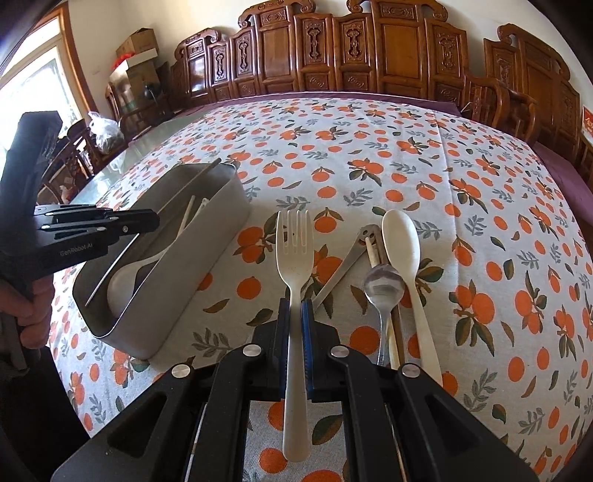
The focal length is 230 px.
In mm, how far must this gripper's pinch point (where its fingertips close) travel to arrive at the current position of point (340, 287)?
55

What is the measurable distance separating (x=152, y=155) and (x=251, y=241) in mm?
501

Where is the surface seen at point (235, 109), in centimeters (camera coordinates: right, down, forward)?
(-18.4, -42.9, 58.7)

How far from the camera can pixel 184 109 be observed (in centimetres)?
145.2

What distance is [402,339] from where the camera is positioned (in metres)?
0.133

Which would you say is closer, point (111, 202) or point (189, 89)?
point (111, 202)

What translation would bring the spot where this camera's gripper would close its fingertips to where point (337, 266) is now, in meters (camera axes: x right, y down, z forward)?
(0.034, -0.023, 0.056)

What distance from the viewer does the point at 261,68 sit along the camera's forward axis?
41.81 inches

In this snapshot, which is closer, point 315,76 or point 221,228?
point 221,228

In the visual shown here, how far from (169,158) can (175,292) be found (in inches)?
15.71

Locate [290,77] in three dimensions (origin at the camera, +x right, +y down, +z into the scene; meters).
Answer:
(-0.026, -0.989, 1.037)

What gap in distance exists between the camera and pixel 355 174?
0.858ft

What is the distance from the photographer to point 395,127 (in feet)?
1.134

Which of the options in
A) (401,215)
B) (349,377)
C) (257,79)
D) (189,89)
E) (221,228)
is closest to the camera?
(349,377)

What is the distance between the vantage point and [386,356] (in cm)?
13.2

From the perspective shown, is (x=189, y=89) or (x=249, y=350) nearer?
(x=249, y=350)

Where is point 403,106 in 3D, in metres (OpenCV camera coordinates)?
(0.266, -0.351, 0.431)

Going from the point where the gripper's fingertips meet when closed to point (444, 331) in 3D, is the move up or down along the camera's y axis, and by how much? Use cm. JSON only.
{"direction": "down", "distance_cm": 2.3}

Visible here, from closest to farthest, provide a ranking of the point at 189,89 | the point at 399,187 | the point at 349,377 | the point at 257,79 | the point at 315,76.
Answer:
1. the point at 349,377
2. the point at 399,187
3. the point at 315,76
4. the point at 257,79
5. the point at 189,89

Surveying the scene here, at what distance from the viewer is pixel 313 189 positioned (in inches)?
10.01

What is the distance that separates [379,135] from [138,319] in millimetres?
401

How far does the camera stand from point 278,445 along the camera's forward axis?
0.344 feet

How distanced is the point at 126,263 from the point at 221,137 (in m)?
0.335

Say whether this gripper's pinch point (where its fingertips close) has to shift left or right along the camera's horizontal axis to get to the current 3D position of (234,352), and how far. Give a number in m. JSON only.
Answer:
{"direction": "left", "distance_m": 0.024}

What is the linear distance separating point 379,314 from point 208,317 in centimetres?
13.4

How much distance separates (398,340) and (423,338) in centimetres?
1.8

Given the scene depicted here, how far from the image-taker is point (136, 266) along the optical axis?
0.199 m
